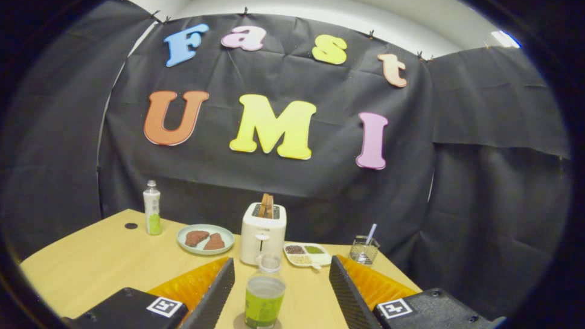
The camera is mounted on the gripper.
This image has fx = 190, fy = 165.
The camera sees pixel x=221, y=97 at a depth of 78.5 centimetres.
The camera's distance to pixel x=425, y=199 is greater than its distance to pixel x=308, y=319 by 63.1 centimetres.
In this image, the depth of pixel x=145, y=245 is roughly 40.8 centimetres.
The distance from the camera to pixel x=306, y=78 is 84.4 centimetres.
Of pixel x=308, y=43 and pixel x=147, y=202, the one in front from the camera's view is pixel x=147, y=202.
